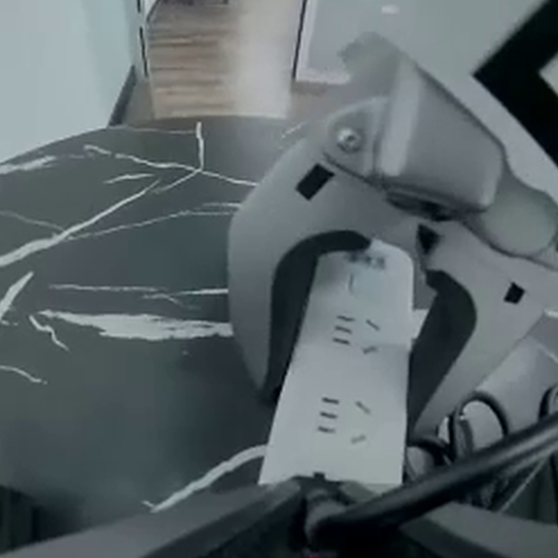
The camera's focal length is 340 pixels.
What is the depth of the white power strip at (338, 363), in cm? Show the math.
Actual span: about 5.2 cm
Edge pixels: (293, 358), (407, 373)
Span in the image = sqrt((407 - 293)^2 + (373 - 358)^2) = 115 px
Distance = focal length * actual span / span in the image = 340 * 5.2 / 115 = 15.4 cm
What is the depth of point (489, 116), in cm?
6.1
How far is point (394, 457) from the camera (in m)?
0.130
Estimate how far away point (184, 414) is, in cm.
15.1
